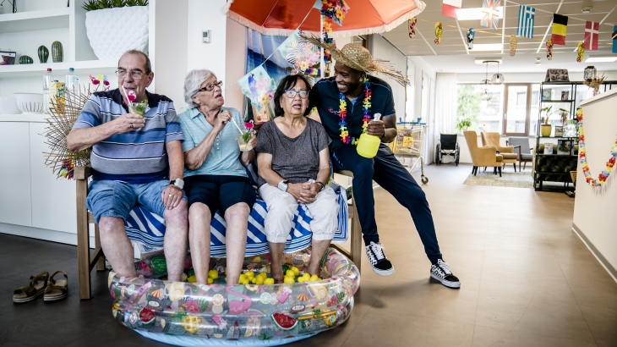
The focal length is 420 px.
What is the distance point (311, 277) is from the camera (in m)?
2.19

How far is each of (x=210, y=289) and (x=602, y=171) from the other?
9.83 feet

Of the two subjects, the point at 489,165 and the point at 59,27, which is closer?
the point at 59,27

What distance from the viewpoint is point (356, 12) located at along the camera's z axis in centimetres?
300

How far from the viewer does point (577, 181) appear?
4.19 meters

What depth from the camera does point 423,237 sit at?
2.59 metres

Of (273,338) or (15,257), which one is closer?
(273,338)

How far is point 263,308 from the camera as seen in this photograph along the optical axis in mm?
1732

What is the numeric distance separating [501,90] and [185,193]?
13.1m

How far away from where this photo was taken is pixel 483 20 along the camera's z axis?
178 inches

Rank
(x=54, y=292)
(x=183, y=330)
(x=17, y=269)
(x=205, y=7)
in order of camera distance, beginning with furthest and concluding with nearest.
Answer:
1. (x=205, y=7)
2. (x=17, y=269)
3. (x=54, y=292)
4. (x=183, y=330)

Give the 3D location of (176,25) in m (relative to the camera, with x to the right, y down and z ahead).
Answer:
(-0.96, -1.08, 3.05)

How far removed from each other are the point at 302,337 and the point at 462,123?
488 inches

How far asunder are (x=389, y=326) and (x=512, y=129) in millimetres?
12752

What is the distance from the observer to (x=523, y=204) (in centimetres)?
561

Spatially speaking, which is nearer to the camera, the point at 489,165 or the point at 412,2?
the point at 412,2

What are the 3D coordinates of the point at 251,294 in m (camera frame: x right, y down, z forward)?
(-0.24, 0.50, 1.73)

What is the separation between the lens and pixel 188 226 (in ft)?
6.48

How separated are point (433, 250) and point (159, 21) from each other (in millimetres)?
2352

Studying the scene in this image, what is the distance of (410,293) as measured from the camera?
234 centimetres

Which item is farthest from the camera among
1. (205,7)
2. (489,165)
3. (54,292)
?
(489,165)

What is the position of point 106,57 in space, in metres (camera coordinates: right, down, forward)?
(-1.45, -0.84, 3.00)

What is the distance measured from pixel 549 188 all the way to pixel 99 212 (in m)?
7.39
